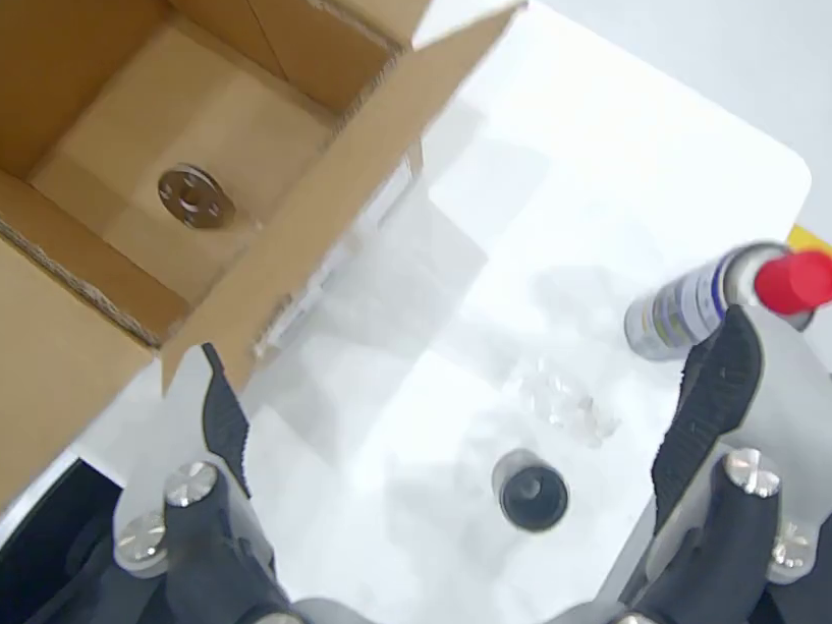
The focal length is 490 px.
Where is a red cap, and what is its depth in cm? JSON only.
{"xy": [799, 282], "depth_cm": 24.7}
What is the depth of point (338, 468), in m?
0.417
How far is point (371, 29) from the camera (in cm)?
29.3
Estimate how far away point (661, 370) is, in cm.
43.1
